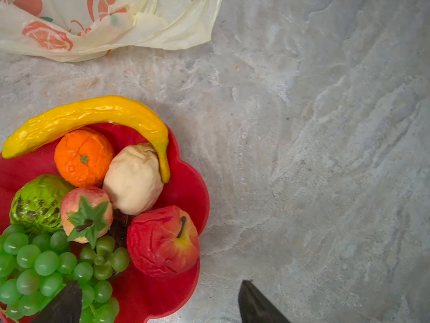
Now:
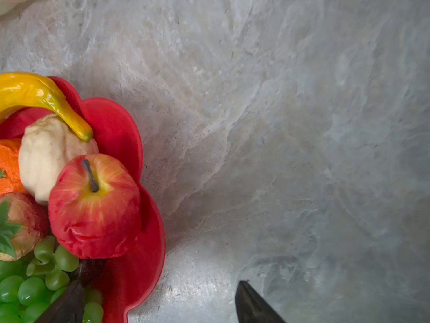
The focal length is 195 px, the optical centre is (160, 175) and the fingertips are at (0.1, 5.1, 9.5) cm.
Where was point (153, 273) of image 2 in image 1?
[177, 301]
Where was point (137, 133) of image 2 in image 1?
[208, 206]
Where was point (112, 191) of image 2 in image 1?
[191, 246]
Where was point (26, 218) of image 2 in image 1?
[108, 219]
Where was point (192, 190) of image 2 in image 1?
[205, 252]
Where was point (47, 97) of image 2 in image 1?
[160, 140]
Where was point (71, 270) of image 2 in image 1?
[118, 271]
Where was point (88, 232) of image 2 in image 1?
[175, 268]
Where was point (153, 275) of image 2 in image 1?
[177, 303]
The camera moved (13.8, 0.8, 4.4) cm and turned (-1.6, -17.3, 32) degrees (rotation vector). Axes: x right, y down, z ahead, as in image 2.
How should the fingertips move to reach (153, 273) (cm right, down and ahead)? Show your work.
In image 1: (177, 301)
Lens distortion: small
With the camera's turn undone = (177, 301) rotated by (1.6, 17.3, -32) degrees = (309, 261)
Shift in x = 309 − 153 = 156 px
Pixels from centre = 309 − 160 = 149 px
Depth = (focal length × move right − pixels from centre × move ahead) ÷ shift = (195 × 13.8 − 149 × 4.4) ÷ 156 = (2691 − 655.6) ÷ 156 = 2035.4 ÷ 156 = 13.0 cm
Right of the camera ≈ -0.4 cm
Down from the camera ≈ 6.1 cm
Offset = (right, down, depth) − fingertips = (-0.4, 6.1, 13.0) − (0.1, 5.1, 9.5) = (-0.5, 1.0, 3.5) cm
Between the fingers? no
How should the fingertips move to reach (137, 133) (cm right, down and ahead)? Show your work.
In image 1: (208, 206)
Lens distortion: small
With the camera's turn undone = (208, 206) rotated by (1.6, 17.3, -32) degrees = (284, 153)
Shift in x = 284 − 137 = 147 px
Pixels from centre = 284 − 160 = 124 px
Depth = (focal length × move right − pixels from centre × move ahead) ÷ shift = (195 × 13.8 − 124 × 4.4) ÷ 147 = (2691 − 545.6) ÷ 147 = 2145.4 ÷ 147 = 14.6 cm
Right of the camera ≈ -1.7 cm
Down from the camera ≈ -2.9 cm
Offset = (right, down, depth) − fingertips = (-1.7, -2.9, 14.6) − (0.1, 5.1, 9.5) = (-1.8, -8.0, 5.1) cm
Between the fingers? no
